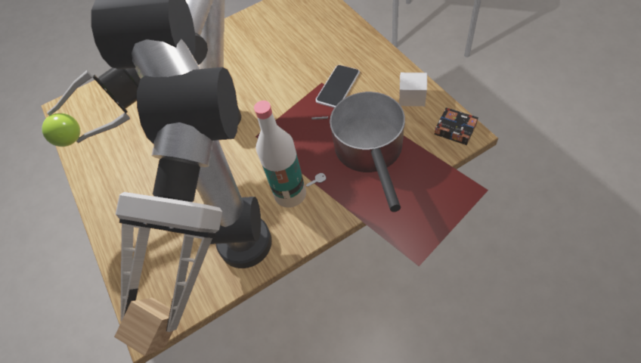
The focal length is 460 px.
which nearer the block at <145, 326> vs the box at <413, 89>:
the block
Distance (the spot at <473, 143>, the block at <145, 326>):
84.2 cm
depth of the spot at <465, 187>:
103.8 cm
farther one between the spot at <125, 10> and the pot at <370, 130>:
the pot at <370, 130>
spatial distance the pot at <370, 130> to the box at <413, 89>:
14.4 cm
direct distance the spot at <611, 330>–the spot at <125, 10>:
179.5 cm
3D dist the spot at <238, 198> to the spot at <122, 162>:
49.1 cm
